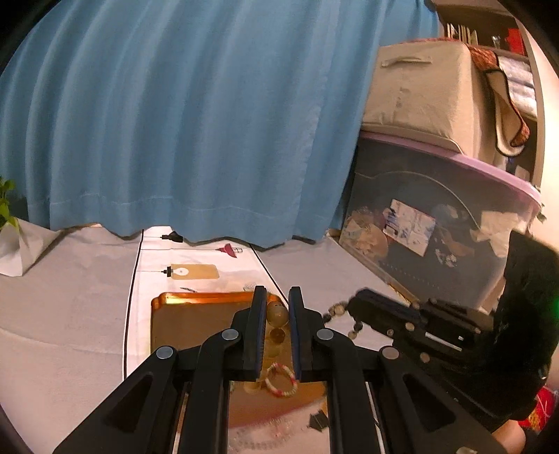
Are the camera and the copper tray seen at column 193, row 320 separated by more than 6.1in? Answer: Yes
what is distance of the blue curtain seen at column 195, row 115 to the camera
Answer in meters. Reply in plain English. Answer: The distance between the lens and the blue curtain seen at column 195, row 115 is 0.43m.
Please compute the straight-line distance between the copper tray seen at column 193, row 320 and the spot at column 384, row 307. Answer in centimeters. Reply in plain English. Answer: The 3D distance between the copper tray seen at column 193, row 320 and the spot at column 384, row 307 comes to 32cm.
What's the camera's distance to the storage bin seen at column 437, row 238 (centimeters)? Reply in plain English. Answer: The distance between the lens and the storage bin seen at column 437, row 238 is 45cm.
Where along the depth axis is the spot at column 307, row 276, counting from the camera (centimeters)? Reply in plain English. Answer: The range from the camera to the spot at column 307, row 276 is 56cm.
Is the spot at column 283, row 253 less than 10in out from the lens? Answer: No
